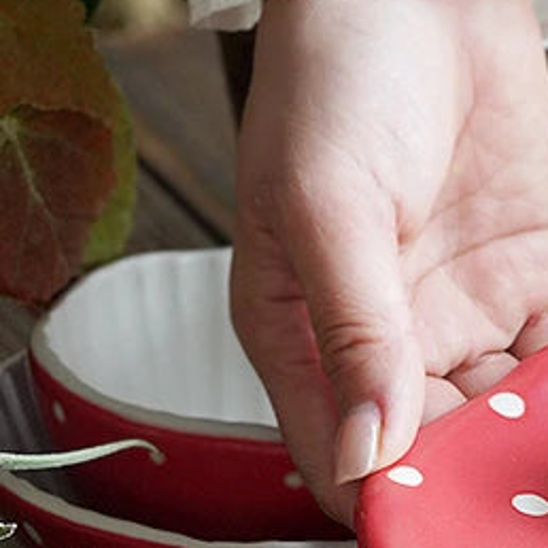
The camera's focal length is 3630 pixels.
please estimate depth for the red polka dot bowl seen at 168,402
No need to be exact.
35 in.
